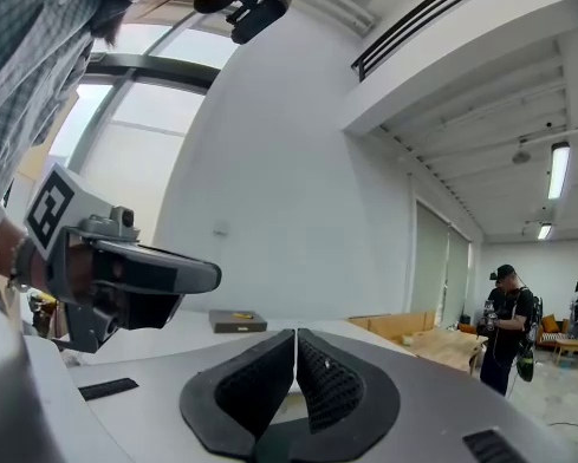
How far is the notebook at (238, 320) away from the spot at (283, 78)? Reply in plain English.
The actual distance between the notebook at (238, 320) and the spot at (283, 78) is close to 6.1 ft.
How far is the spot at (325, 317) away from the spot at (326, 222)? Reply in plain English.
The actual distance between the spot at (325, 317) and the spot at (326, 222) is close to 2.4 ft.
How far is the spot at (300, 178) away from the spot at (164, 151)? Reply in plain English.
The actual distance between the spot at (300, 178) and the spot at (164, 151) is close to 3.6 ft.
How far is the spot at (335, 253) away from the spot at (253, 163)? Reply in plain English.
The actual distance between the spot at (335, 253) and the spot at (253, 163) is close to 2.9 ft.
